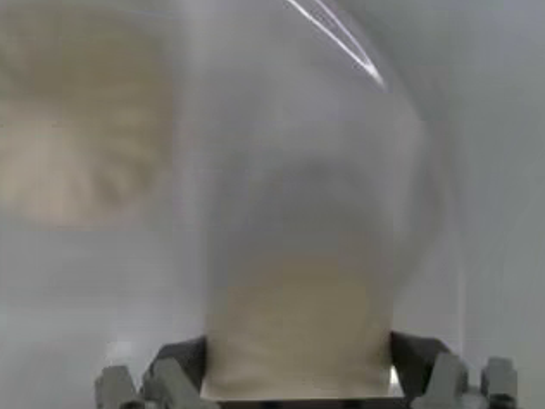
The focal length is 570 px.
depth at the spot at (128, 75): 22.0 centimetres.
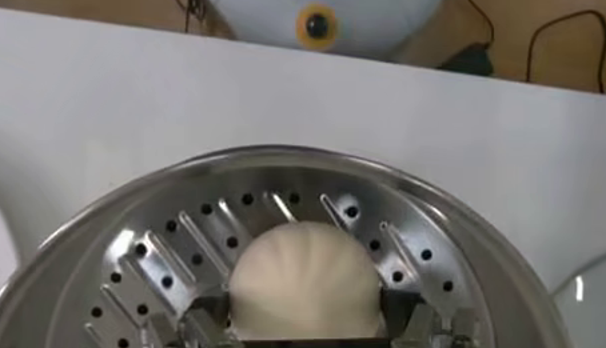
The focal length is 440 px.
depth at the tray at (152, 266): 25.8 centimetres.
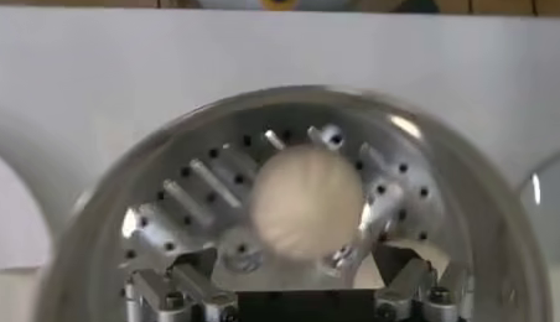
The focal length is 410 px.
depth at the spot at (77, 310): 25.6 centimetres.
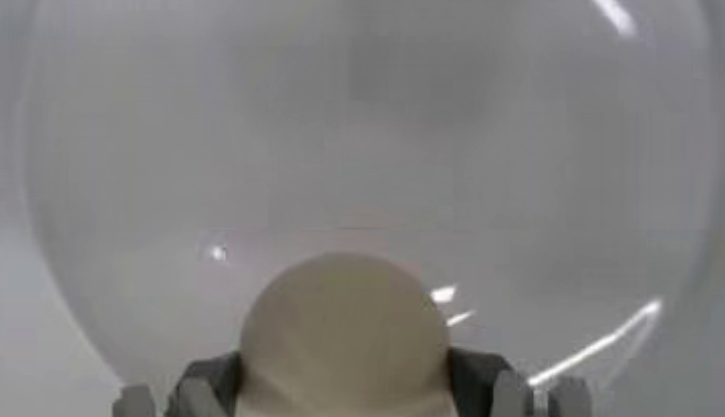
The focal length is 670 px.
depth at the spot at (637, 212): 32.9 centimetres.
